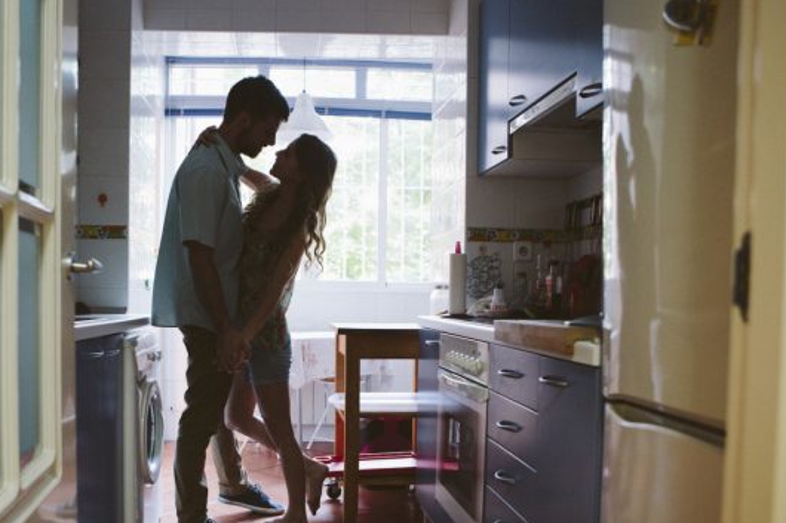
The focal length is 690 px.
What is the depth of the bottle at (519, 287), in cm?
300.4
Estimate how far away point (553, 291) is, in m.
2.633
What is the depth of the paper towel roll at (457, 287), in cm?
297.7
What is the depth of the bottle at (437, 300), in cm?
316.6
